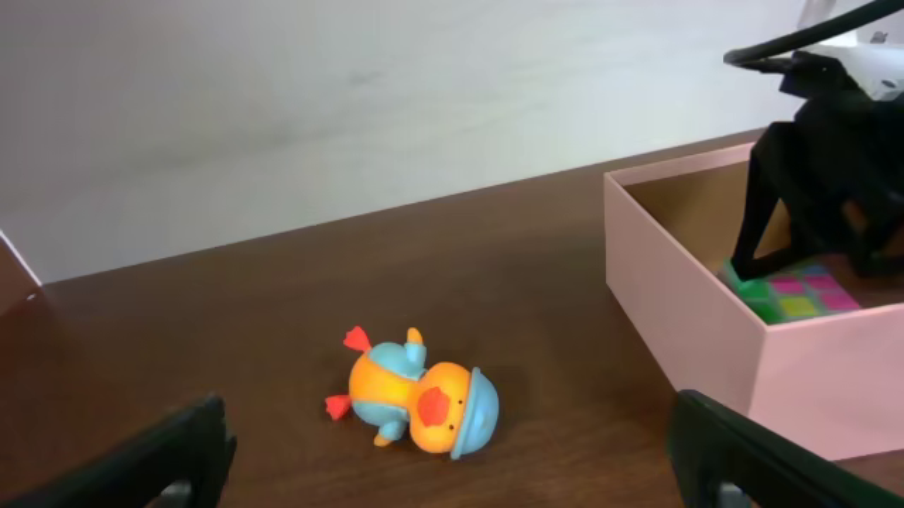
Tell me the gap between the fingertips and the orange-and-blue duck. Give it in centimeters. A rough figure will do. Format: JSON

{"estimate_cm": 18}

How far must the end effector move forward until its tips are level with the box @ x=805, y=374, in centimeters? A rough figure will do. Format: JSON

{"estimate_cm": 8}

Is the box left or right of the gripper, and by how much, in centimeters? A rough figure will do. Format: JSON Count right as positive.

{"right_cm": 15}

